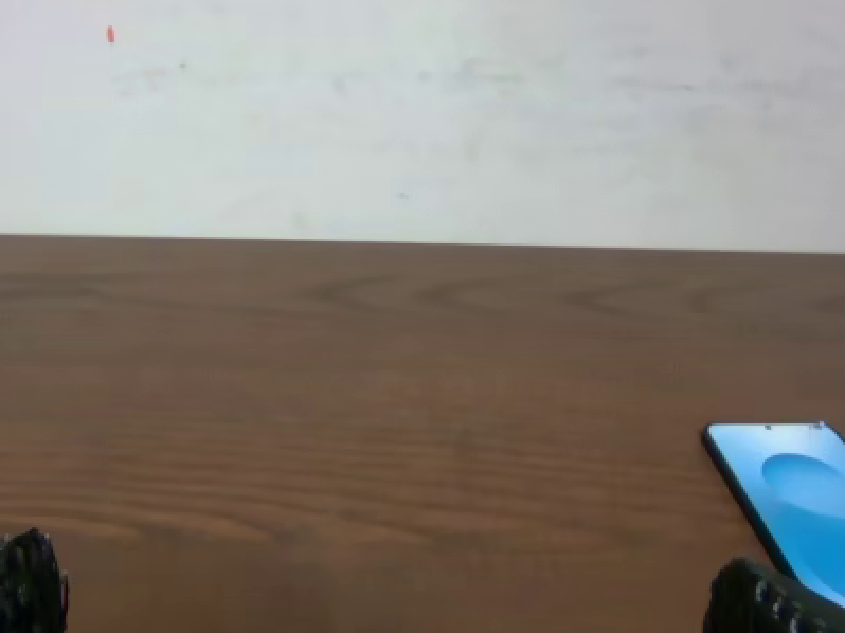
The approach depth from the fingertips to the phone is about 17.5 cm.
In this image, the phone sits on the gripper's right.
